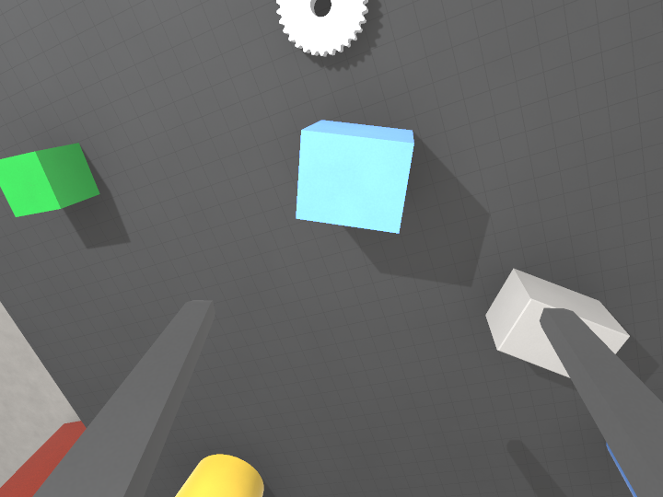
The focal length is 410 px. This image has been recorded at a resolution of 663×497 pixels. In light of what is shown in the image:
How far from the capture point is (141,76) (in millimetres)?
235

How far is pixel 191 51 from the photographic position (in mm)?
225

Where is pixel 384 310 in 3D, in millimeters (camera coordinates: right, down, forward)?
(34, 40, 266)

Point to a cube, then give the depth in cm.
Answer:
(46,179), 23.2 cm

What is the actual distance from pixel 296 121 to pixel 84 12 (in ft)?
0.43

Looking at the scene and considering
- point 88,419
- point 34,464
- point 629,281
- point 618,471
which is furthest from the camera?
point 34,464

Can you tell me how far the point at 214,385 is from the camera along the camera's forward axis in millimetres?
315

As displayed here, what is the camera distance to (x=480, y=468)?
0.994 feet

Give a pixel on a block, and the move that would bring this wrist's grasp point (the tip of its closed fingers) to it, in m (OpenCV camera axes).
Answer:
[354,175], offset (-0.002, -0.051, 0.071)

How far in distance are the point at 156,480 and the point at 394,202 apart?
35.0cm

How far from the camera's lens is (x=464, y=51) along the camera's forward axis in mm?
203

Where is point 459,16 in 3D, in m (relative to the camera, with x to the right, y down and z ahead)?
(0.062, -0.112, 0.198)

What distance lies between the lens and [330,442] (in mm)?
318

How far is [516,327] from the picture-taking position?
0.21 metres

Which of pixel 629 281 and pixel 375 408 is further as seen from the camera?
pixel 375 408

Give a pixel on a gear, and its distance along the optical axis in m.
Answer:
(322, 28), 0.201 m

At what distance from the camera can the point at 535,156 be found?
0.22 m

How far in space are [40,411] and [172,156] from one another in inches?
64.83

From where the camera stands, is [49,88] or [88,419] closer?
[49,88]

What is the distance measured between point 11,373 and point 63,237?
1.50 m
